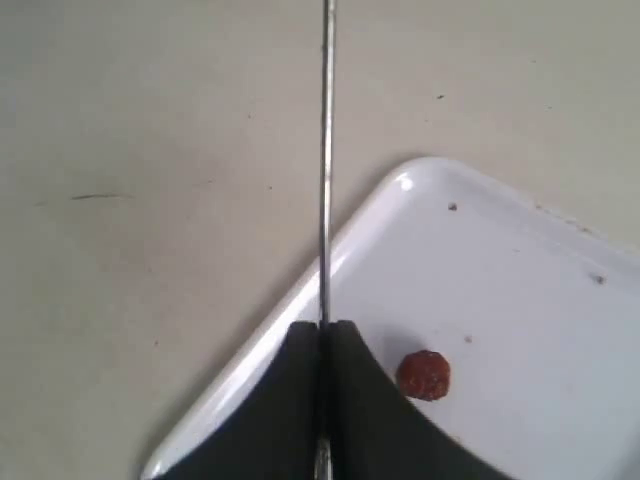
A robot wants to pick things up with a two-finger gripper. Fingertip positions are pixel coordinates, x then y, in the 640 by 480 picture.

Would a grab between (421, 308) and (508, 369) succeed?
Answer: No

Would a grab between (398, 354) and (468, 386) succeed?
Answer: Yes

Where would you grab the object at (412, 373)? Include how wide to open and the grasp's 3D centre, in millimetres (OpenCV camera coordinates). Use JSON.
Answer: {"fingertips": [[396, 410], [462, 347]], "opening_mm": 45, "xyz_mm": [55, 78, 245]}

